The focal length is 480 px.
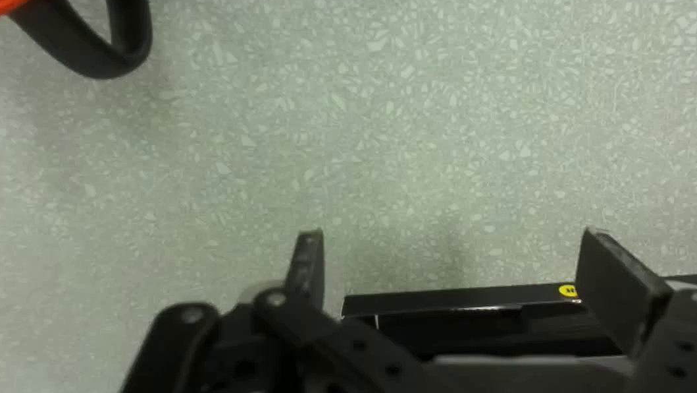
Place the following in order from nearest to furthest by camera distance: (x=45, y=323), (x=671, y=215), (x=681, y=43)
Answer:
(x=681, y=43) → (x=671, y=215) → (x=45, y=323)

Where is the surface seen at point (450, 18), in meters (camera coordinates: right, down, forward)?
(0.043, -0.074, 0.199)

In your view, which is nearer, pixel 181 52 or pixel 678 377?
pixel 678 377

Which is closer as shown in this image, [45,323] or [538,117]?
[538,117]

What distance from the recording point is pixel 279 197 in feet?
0.838

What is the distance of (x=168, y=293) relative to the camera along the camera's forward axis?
0.301 metres

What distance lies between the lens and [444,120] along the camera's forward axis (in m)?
0.225

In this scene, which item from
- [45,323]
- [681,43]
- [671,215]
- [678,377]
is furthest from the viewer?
[45,323]

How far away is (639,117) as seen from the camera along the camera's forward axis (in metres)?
0.217

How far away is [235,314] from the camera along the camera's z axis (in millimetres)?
119

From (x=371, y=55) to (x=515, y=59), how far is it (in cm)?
6.2

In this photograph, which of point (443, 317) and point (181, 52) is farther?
point (443, 317)

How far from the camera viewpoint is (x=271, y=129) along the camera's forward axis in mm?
234

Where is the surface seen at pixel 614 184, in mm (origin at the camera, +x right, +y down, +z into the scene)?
(132, -6, 237)

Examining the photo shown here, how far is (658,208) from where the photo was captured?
0.243 metres

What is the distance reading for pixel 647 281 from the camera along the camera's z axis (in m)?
0.124

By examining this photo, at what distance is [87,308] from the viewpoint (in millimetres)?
313

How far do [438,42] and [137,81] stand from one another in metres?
0.138

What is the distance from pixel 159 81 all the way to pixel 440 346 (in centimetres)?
19.9

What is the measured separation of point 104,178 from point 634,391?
0.253 metres

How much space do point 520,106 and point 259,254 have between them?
0.161 metres

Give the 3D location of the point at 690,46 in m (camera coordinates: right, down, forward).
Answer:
(0.143, -0.063, 0.199)

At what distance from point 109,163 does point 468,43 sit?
187 mm
